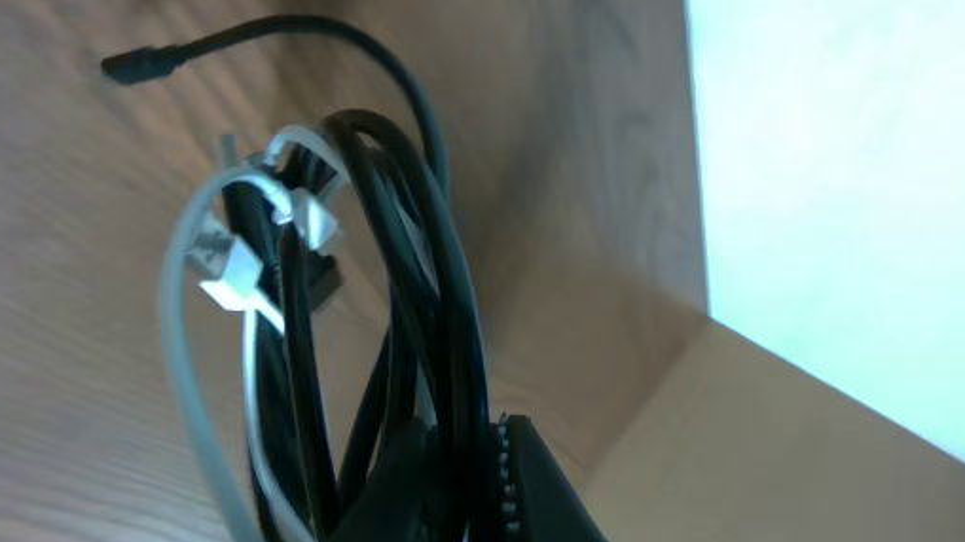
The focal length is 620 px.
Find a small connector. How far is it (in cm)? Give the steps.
Pixel: (146, 63)
Opposite edges: (105, 75), (178, 54)
Size in pixels = √((178 - 105)² + (75 - 54)²) = 76 px
Physical size ≈ 2.7 cm
Depth = focal length × physical size / size in pixels = 620 × 2.7 / 76 = 22.0 cm
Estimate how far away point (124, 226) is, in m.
0.254
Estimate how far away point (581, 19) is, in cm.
40.0
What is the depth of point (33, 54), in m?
0.206
